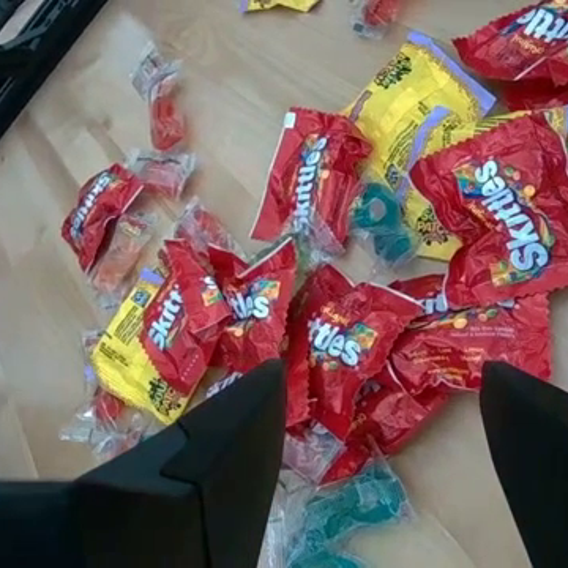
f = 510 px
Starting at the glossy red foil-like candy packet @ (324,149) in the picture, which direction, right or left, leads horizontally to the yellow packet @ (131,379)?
left
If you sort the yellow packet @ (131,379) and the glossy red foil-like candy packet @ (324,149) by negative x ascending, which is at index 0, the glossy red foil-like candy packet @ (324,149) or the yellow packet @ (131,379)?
the glossy red foil-like candy packet
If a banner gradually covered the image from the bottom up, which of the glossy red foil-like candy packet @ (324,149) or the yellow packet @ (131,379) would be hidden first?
the yellow packet
